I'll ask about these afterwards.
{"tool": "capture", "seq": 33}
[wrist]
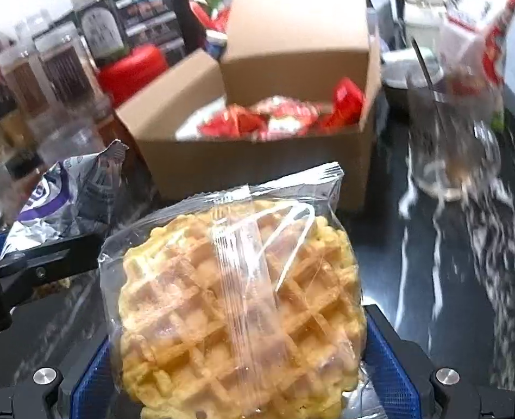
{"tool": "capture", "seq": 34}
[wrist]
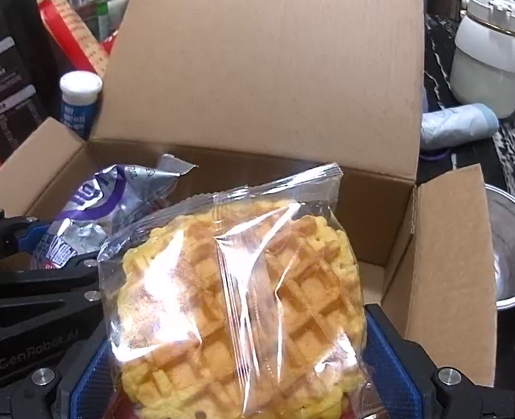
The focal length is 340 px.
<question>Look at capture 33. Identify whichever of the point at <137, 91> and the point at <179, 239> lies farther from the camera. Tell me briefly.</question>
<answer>The point at <137, 91> is more distant.</answer>
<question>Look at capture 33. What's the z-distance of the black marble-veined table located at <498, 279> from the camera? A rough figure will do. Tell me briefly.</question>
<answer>I'd estimate 21 cm.</answer>
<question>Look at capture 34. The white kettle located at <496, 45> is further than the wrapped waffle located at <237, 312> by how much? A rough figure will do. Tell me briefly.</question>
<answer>Estimated 17 cm.</answer>
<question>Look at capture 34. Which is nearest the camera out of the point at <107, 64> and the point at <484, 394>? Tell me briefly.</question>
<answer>The point at <484, 394> is the nearer one.</answer>
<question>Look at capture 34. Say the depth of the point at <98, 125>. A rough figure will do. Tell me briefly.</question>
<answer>Somewhere near 23 cm.</answer>
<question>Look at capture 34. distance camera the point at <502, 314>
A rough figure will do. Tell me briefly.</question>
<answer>About 19 cm.</answer>
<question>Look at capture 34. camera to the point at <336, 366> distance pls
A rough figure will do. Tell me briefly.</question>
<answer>Maybe 9 cm.</answer>
